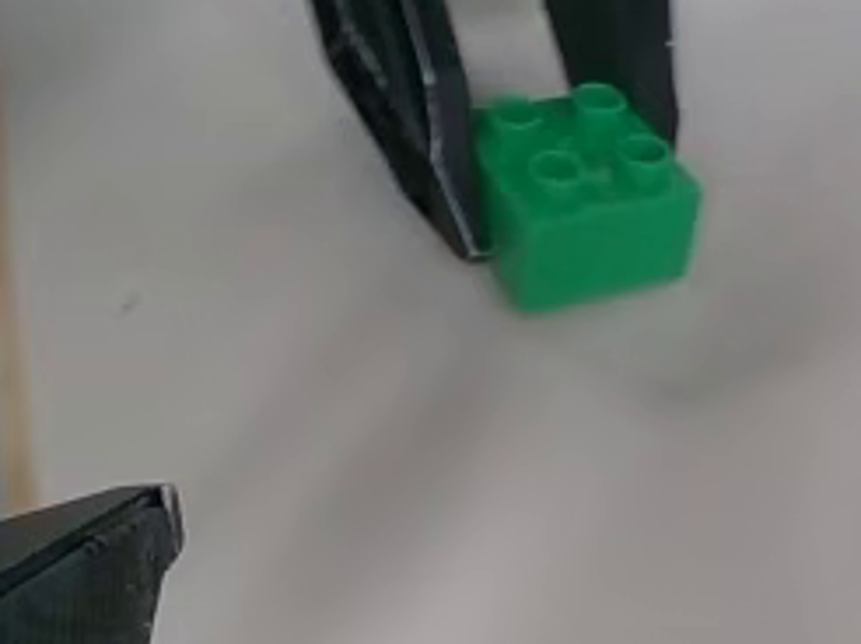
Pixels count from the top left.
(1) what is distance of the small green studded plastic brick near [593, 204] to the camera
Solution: 21.5 cm
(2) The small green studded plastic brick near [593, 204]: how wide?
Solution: 3.2 cm
